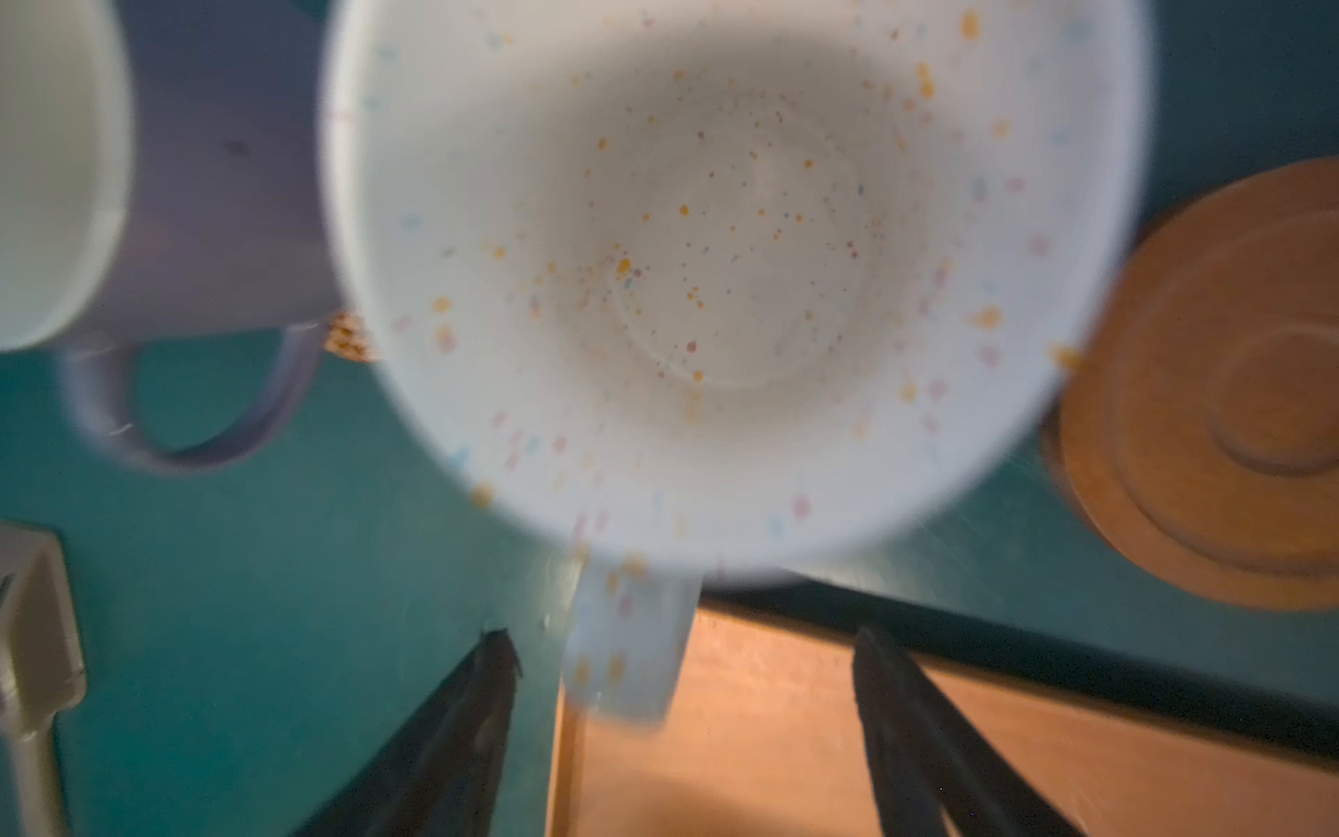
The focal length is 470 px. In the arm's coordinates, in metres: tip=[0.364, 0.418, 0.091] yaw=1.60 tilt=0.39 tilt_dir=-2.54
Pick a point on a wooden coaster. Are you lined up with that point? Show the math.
Wooden coaster: at (1201, 396)
Going straight down, the gripper lands at: (713, 510)
Offset right in the image ≈ 0.133 m
Offset up in the image ≈ 0.042 m
Image right, in the arm's axes = (cos(yaw), sin(yaw)) = (cos(1.60), sin(1.60)) = (-0.029, 1.000)
Image up, in the arm's axes = (-sin(yaw), cos(yaw)) = (-1.000, -0.029)
Move = offset right × image right + offset up × image up = 0.133 × (-0.029, 1.000) + 0.042 × (-1.000, -0.029) = (-0.046, 0.132) m
Target = tip + move = (0.364, 0.418) + (-0.046, 0.132) = (0.318, 0.550) m
Length of the move = √((-0.046)² + 0.132²) = 0.140 m
Lined up (within 0.02 m)? 0.140 ≥ 0.02, so no
